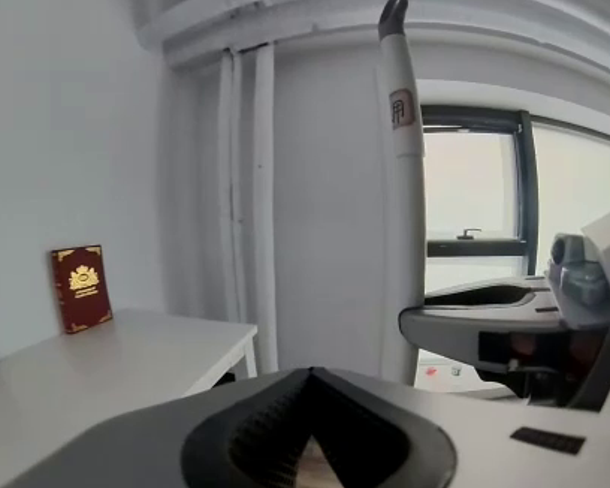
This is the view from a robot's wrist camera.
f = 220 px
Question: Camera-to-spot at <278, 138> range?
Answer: 113.7 cm

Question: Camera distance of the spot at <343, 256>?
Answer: 112.5 cm

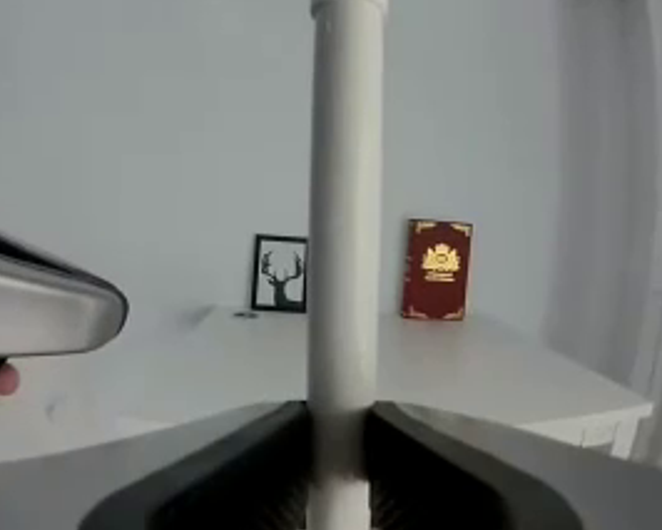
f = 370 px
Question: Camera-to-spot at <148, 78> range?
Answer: 92.0 cm

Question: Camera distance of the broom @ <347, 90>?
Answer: 9.7 cm

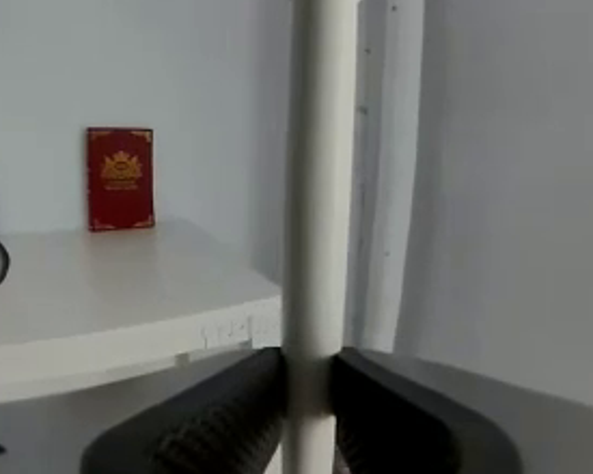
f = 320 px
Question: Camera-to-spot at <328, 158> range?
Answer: 9.4 cm

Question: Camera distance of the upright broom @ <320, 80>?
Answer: 9.0 cm

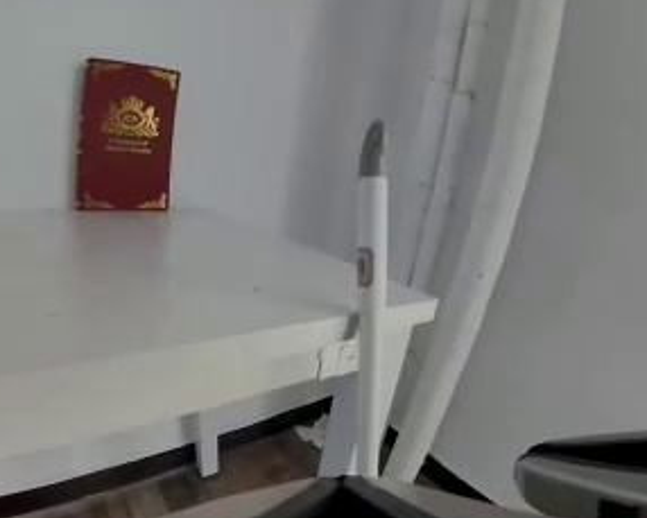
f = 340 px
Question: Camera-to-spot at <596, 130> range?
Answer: 61.3 cm

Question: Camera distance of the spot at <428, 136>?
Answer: 70.8 cm

